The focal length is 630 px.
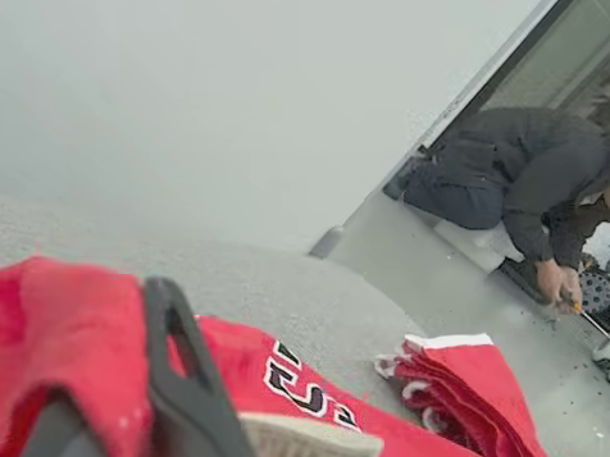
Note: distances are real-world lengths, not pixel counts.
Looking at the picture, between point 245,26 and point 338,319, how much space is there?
0.411 metres

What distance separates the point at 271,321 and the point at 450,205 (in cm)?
255.7

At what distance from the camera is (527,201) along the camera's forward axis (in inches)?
111.14

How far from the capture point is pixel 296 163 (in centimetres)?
101.7

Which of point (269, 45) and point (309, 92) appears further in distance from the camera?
point (309, 92)

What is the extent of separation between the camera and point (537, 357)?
2.484m

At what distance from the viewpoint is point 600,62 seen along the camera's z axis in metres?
4.475

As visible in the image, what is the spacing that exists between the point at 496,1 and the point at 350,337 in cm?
72.0

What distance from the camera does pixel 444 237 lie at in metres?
2.985

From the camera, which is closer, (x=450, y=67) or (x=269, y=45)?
(x=269, y=45)

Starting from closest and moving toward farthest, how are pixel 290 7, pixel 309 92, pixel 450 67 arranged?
pixel 290 7 < pixel 309 92 < pixel 450 67

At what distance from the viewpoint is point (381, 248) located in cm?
241.1

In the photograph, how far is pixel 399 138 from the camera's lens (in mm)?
1140

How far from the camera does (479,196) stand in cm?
285.1

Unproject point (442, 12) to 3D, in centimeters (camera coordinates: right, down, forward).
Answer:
(18.5, -30.2, 98.1)

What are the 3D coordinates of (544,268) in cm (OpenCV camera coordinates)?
(96.6, 17.6, 298.1)

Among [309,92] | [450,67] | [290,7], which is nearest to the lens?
[290,7]

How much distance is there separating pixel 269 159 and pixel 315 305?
48.8 cm

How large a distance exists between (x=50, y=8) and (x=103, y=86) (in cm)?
11.9

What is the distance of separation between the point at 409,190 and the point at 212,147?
2155 mm

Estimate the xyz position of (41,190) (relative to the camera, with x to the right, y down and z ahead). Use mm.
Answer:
(-319, -50, 730)

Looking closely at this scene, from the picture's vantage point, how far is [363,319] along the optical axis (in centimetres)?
56.1
